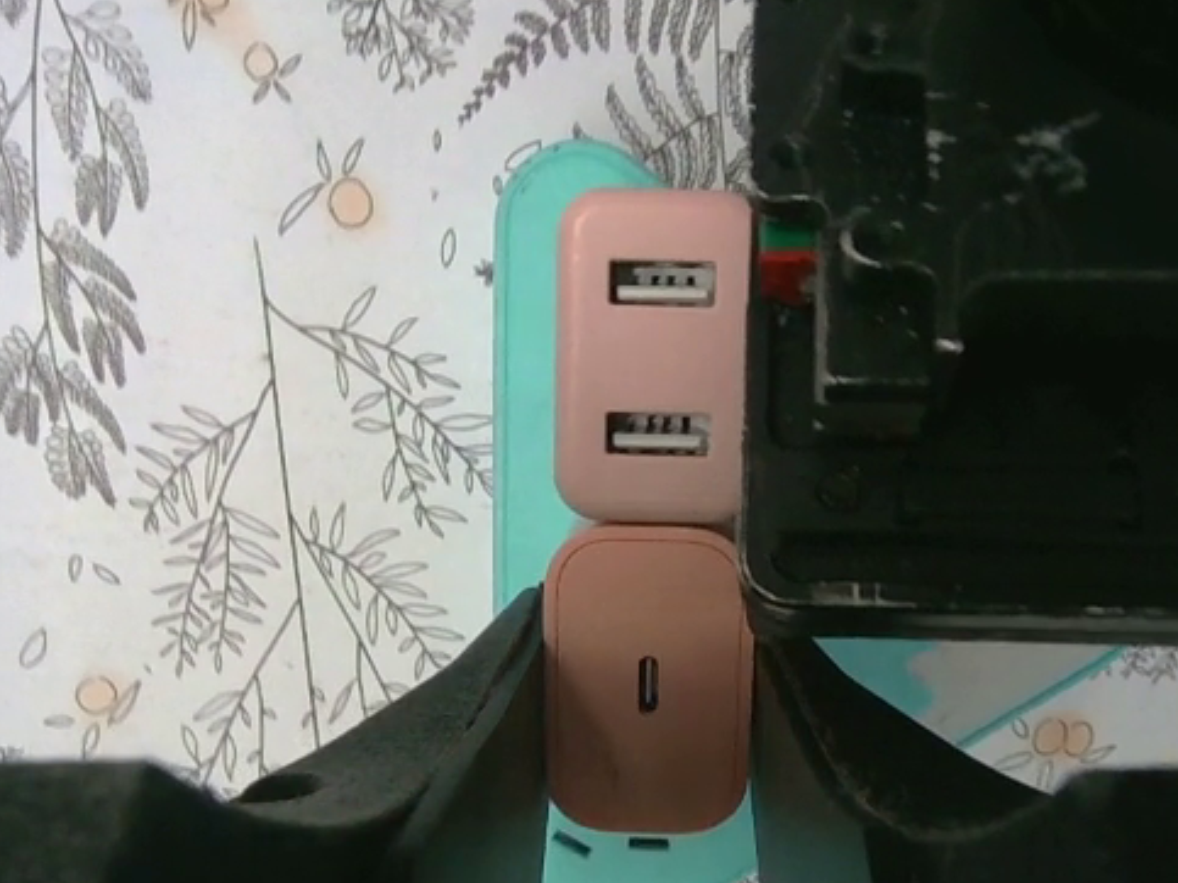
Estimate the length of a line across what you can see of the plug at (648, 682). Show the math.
Physical size ≈ 3.9 cm
Edge pixels: (648, 528), (648, 832)
Apparent size = 832 - 528 = 304 px
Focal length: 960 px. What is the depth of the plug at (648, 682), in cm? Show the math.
Distance = focal length * physical size / apparent size = 960 * 3.9 / 304 = 12.3 cm
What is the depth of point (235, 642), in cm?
18.9
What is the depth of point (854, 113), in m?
0.084
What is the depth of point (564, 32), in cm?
18.0
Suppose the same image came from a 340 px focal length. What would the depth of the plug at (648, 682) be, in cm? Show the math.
Distance = focal length * physical size / apparent size = 340 * 3.9 / 304 = 4.4 cm
